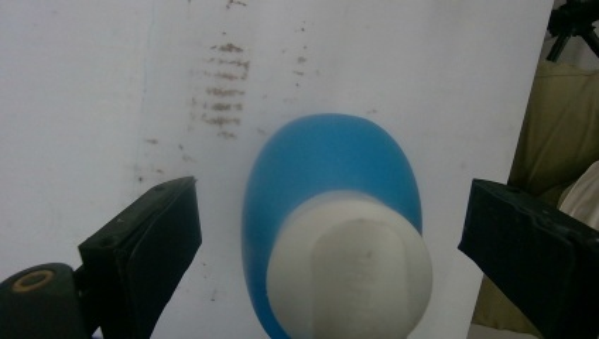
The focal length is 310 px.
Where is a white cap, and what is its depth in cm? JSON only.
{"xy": [351, 271], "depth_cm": 4.9}
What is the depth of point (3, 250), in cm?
24.8
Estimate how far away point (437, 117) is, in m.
0.244
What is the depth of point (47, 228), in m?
0.246
